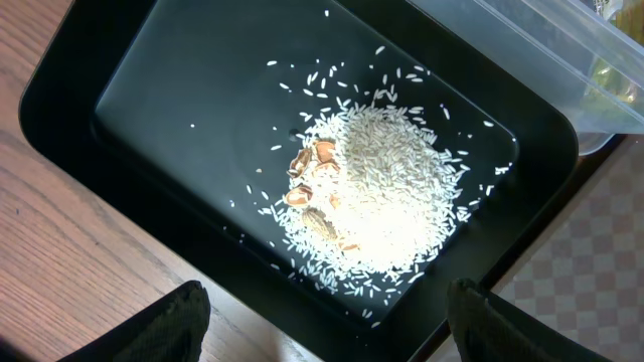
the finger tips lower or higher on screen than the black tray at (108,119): Lower.
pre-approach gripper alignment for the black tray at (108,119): Left 150 mm, up 12 mm.
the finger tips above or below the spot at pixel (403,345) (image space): Above.
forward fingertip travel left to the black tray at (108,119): 150 mm.
